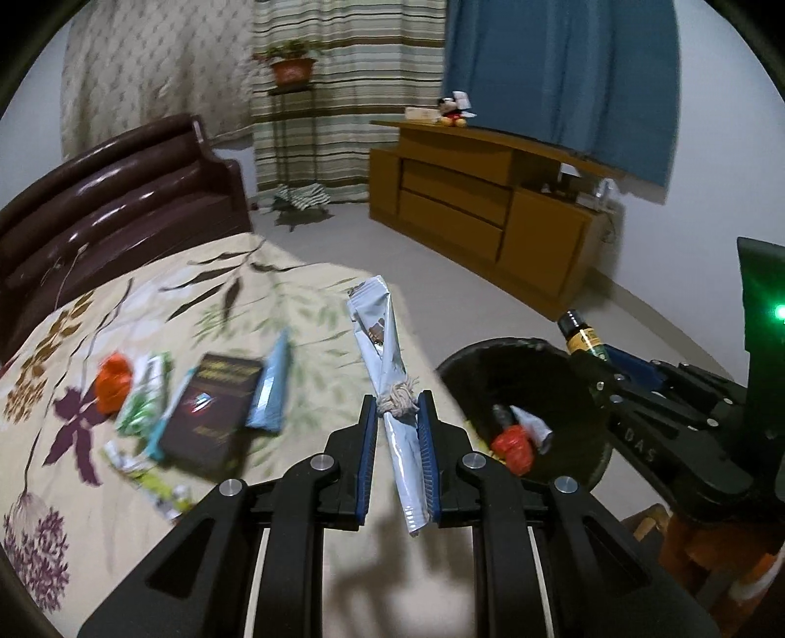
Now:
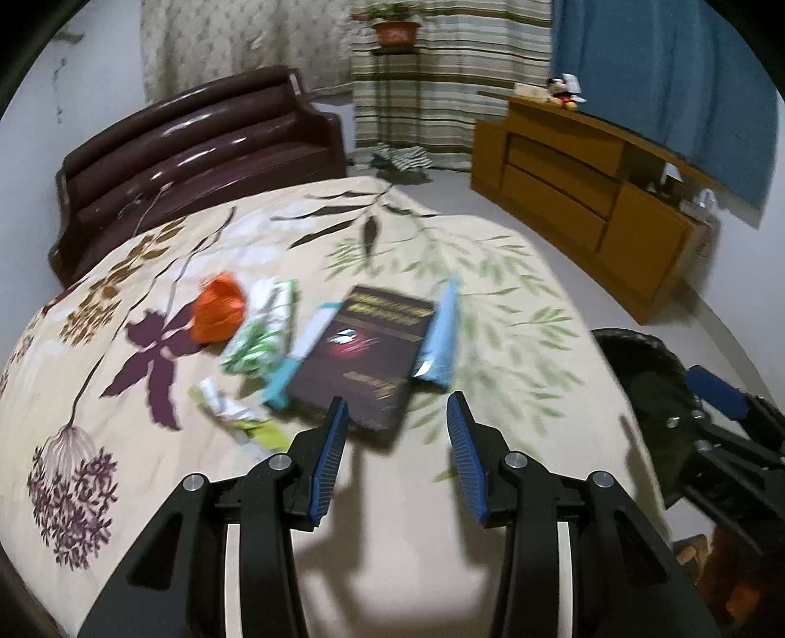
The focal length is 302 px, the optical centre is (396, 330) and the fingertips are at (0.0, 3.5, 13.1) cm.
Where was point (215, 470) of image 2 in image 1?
[126, 513]
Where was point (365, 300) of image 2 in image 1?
[210, 366]
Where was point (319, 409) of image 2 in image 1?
[181, 458]
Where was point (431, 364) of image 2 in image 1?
[261, 413]
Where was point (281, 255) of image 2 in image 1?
[162, 327]
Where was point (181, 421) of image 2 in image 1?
[100, 478]
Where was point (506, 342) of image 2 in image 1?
[332, 384]
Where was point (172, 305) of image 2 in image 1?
[85, 381]
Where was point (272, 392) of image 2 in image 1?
[152, 448]
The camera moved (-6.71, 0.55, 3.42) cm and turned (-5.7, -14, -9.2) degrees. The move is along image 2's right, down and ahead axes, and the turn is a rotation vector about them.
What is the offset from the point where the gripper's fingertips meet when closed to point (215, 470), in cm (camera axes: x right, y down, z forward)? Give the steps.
In image 1: (126, 513)
Lens distortion: too large to triangulate
Estimated depth ≈ 12.7 cm
Right of the camera ≈ -9.7 cm
Down from the camera ≈ 7.5 cm
From the fingertips = (right, down, depth) - fingertips = (-9.7, 7.5, 12.7) - (0.0, 3.5, 13.1) = (-9.7, 4.0, -0.4) cm
Is that point where the fingertips would close? no
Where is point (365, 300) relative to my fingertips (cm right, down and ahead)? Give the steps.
In image 1: (210, 366)
Lens distortion: too large to triangulate
Estimated depth ≈ 18.0 cm
Right of the camera = (x - centre x) * depth / focal length = (365 - 396) * 18.0 / 302 = -1.8 cm
Down from the camera = (y - centre y) * depth / focal length = (300 - 330) * 18.0 / 302 = -1.8 cm
From the fingertips = (right, down, depth) - fingertips = (-1.8, -1.8, 18.0) - (0.0, 3.5, 13.1) = (-1.8, -5.3, 4.9) cm
Is that point where the fingertips would close? no
